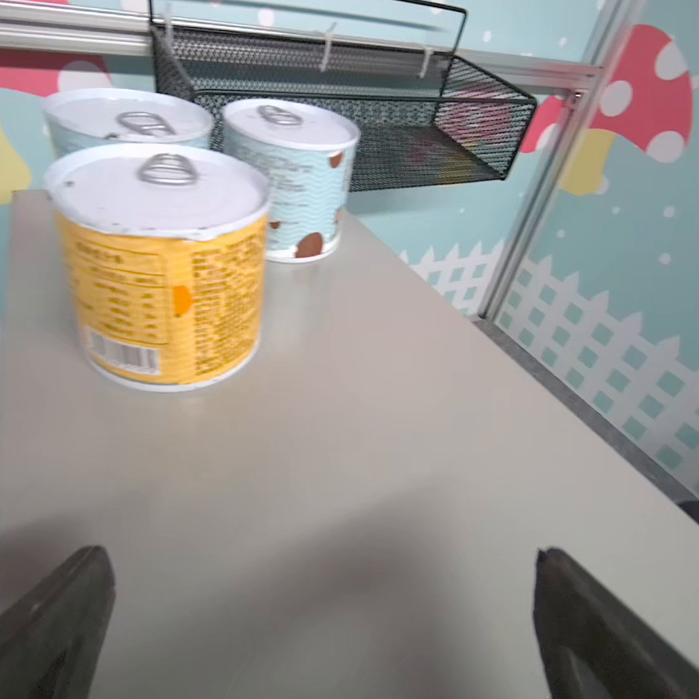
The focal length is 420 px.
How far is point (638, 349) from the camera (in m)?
0.697
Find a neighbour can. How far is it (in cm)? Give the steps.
Position in the image: (92, 117)
Opposite edges: (47, 124), (209, 114)
Apparent size = √((209 - 47)² + (124 - 114)²) = 162 px
Actual size ≈ 7.4 cm
Distance from the camera = focal length · actual size / apparent size = 420 · 7.4 / 162 = 19.2 cm
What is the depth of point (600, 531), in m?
0.141
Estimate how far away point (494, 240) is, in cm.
83.2
